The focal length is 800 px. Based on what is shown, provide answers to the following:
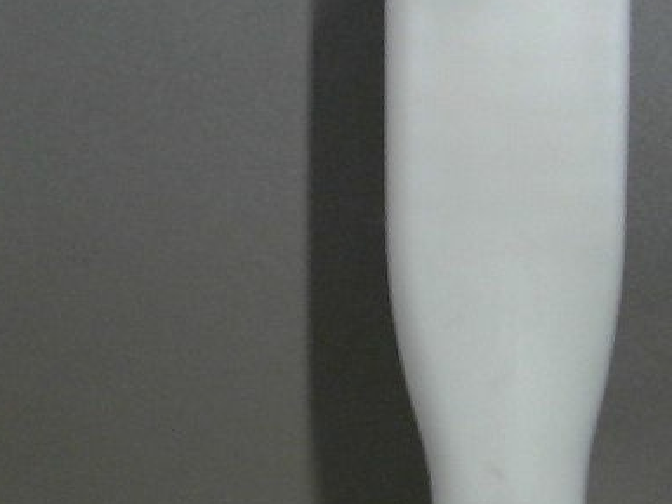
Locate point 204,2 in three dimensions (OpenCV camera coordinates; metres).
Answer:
(-0.031, -0.059, 0.193)

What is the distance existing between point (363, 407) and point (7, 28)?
0.401 ft

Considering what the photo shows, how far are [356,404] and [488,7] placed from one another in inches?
3.97

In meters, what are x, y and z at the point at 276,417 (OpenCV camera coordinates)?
(-0.013, 0.038, 0.190)

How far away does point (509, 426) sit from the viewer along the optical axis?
11.8 centimetres

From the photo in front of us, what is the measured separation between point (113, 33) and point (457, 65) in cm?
10.4

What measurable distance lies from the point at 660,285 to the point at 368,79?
0.084 m

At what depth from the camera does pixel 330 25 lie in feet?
0.622

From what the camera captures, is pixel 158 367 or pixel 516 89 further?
pixel 158 367

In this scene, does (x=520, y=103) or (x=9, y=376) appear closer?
(x=520, y=103)

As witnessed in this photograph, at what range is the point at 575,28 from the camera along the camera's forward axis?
121 mm

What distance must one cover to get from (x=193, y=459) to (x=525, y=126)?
0.116m

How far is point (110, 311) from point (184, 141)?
0.043 m

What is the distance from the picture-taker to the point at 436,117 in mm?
122

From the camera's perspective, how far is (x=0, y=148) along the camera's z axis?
0.648 feet

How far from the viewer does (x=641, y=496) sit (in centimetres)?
18.1

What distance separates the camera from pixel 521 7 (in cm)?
12.0

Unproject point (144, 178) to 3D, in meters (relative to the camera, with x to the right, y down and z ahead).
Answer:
(-0.044, -0.017, 0.194)

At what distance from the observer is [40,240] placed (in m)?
0.196

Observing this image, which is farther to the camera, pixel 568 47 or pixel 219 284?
pixel 219 284

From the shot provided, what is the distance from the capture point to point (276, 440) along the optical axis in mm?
190
